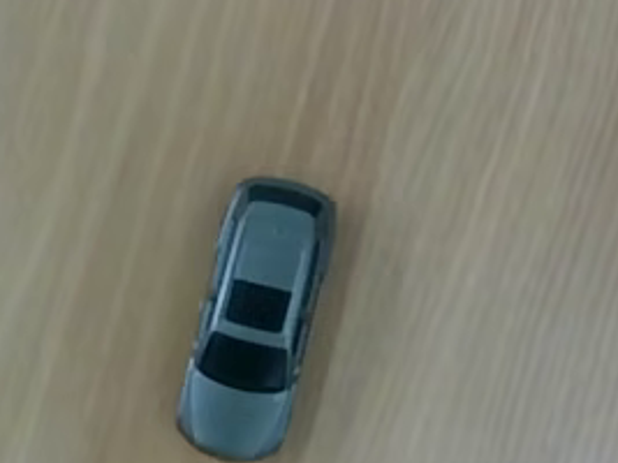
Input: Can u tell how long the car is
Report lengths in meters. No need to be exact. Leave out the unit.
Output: 0.07
